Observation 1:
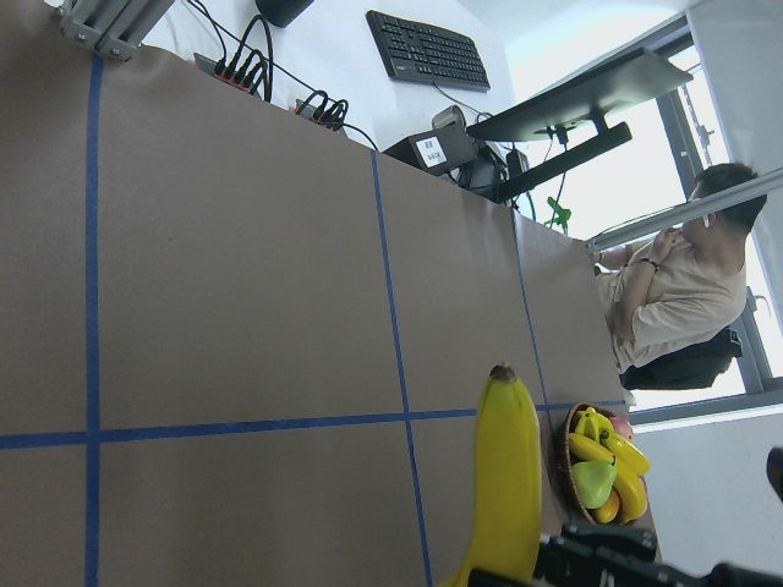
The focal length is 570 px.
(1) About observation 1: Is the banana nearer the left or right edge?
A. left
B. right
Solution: B
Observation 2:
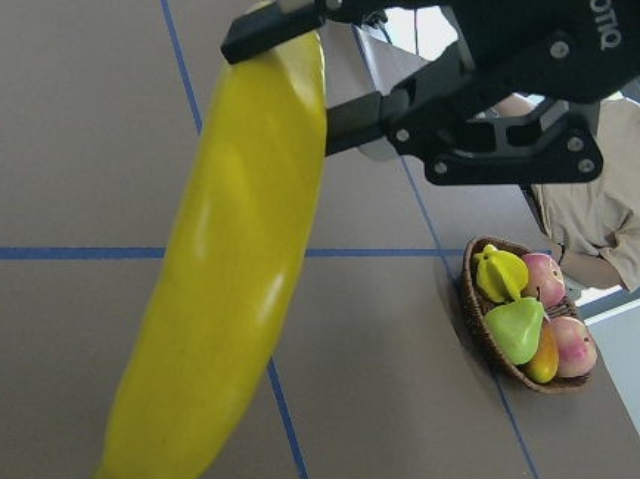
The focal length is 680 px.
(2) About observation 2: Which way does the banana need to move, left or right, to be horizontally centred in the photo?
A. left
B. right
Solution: B
